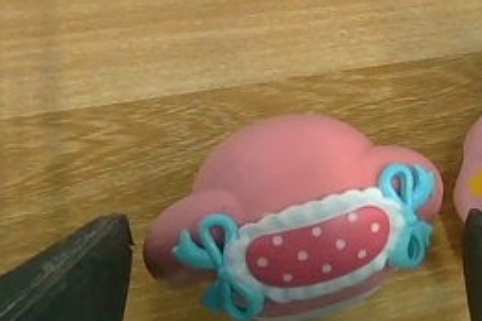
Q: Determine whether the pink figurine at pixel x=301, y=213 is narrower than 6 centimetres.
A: Yes
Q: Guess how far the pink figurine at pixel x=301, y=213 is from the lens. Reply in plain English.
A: 12.6 centimetres from the camera.
